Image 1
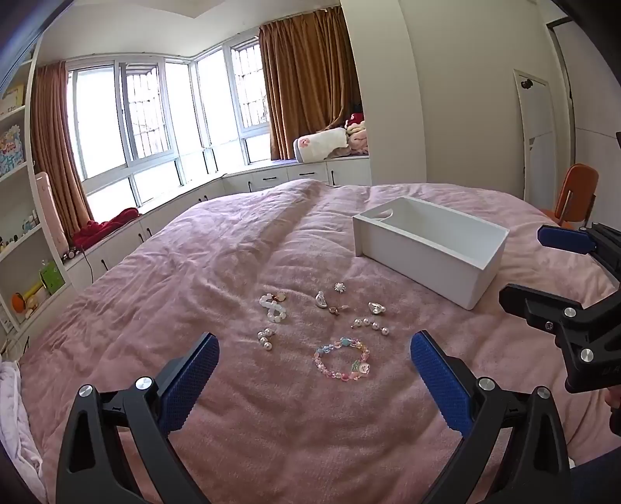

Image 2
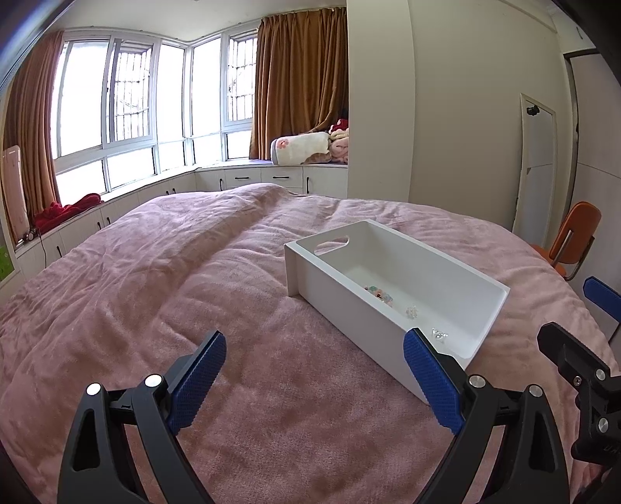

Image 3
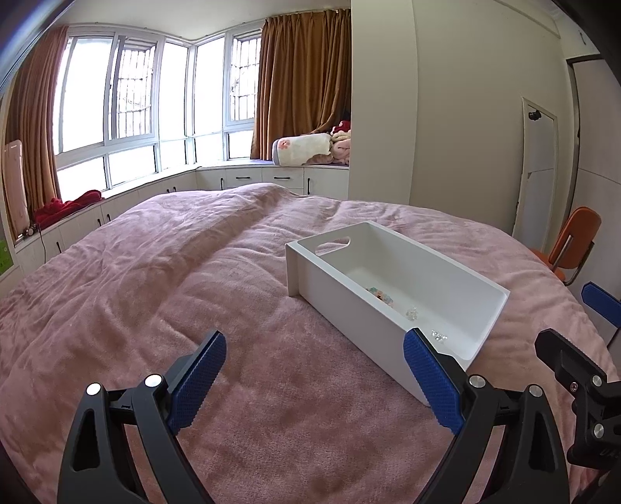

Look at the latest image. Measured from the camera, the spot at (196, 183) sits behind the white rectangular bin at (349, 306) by 1683 mm.
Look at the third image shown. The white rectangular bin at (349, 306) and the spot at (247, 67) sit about 3034 mm from each other.
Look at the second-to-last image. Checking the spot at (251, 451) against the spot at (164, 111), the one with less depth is the spot at (251, 451).
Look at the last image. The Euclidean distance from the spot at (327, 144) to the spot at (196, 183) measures 1272 mm.
